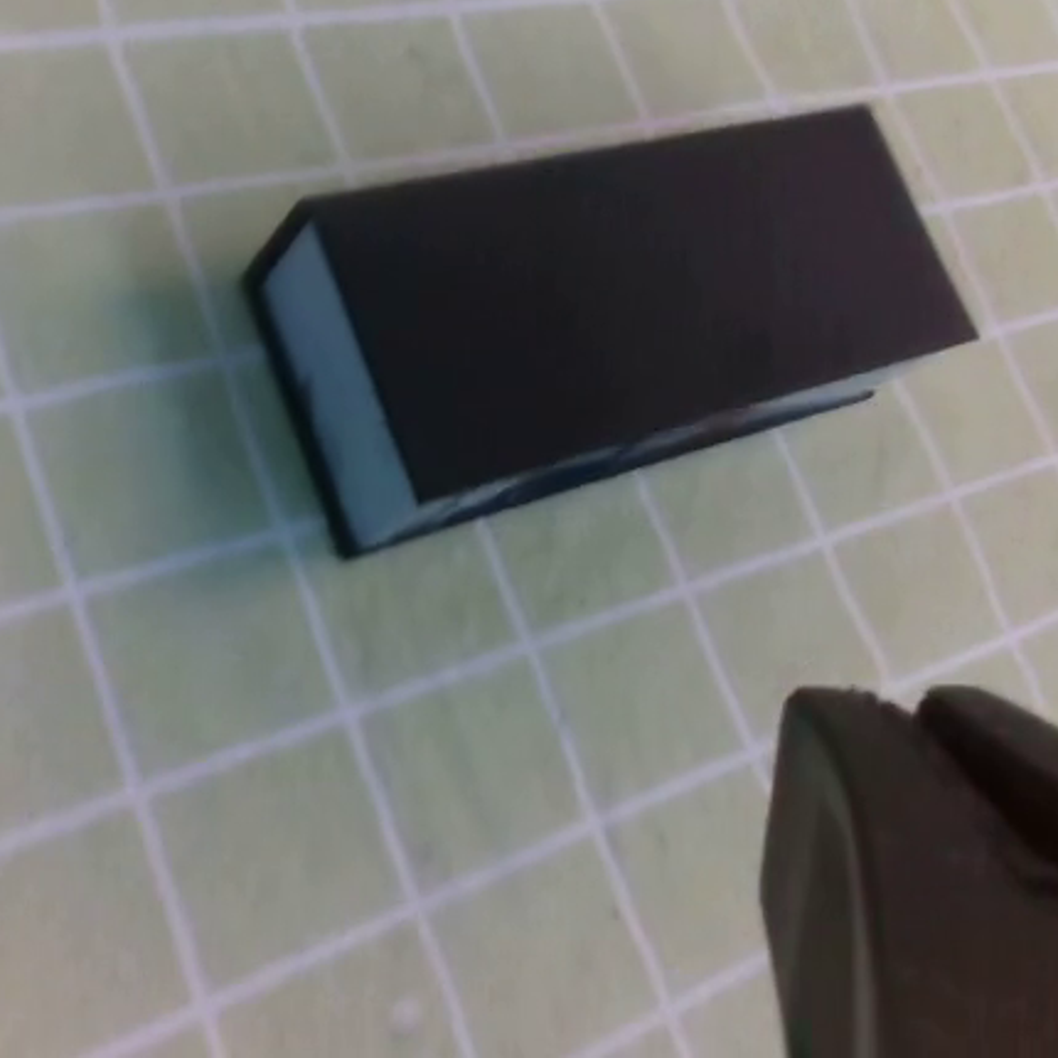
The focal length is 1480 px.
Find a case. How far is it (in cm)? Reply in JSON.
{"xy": [611, 321], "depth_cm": 31.7}
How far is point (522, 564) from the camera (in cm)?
33.4
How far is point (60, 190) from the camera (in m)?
0.330
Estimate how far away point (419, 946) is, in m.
0.294
